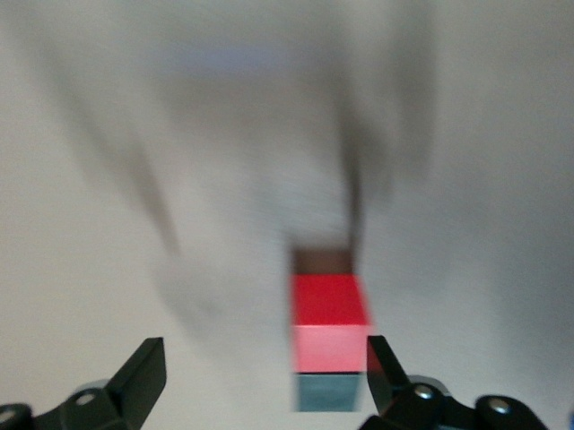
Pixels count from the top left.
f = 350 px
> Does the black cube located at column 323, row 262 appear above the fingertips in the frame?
Yes.
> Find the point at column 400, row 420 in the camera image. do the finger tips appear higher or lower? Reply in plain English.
In the camera image, the finger tips appear higher than the point at column 400, row 420.
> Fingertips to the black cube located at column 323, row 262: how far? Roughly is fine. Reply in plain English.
Around 2 inches to the black cube located at column 323, row 262.
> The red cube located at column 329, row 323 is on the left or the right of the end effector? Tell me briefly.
Hmm, right.
